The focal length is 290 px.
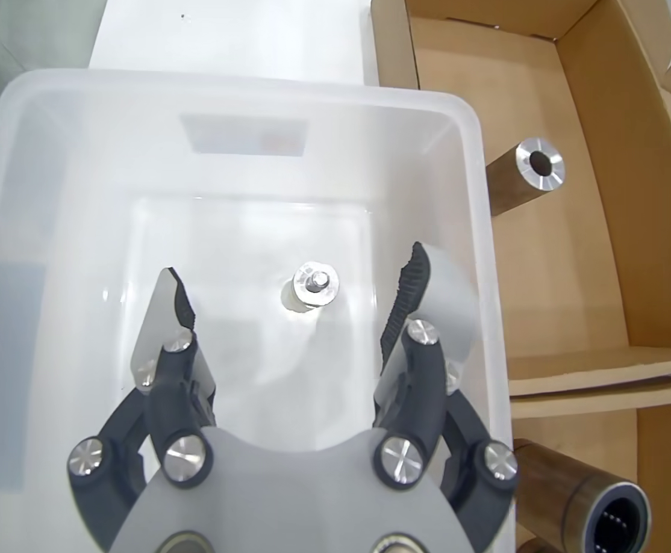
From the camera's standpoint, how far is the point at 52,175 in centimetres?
11.3

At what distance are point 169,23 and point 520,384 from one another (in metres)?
0.357

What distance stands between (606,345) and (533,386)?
0.489 feet

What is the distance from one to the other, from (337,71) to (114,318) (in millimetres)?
254

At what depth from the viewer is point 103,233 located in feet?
0.566

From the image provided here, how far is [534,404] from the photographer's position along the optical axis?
148mm

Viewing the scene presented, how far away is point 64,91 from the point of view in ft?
0.312

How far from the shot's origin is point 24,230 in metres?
0.100

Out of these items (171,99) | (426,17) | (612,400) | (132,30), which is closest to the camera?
(171,99)

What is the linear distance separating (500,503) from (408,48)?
0.721 ft

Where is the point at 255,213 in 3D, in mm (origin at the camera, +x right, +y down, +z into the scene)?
(-58, -45, 201)

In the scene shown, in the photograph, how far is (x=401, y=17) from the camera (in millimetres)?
178

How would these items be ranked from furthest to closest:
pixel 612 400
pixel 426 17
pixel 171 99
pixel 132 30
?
1. pixel 426 17
2. pixel 132 30
3. pixel 612 400
4. pixel 171 99

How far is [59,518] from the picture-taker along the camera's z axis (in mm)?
147

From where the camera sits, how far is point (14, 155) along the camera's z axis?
0.091 metres

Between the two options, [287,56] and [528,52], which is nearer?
[287,56]

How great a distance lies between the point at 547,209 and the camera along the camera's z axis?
0.248 meters

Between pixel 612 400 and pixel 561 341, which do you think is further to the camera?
pixel 561 341

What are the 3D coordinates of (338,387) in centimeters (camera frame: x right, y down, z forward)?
(0.1, 7.4, 19.5)

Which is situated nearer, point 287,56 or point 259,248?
point 259,248

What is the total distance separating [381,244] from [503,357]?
0.372 feet

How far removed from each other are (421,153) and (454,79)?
0.534 feet

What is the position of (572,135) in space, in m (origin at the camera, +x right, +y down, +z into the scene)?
(0.222, -0.131, 0.267)
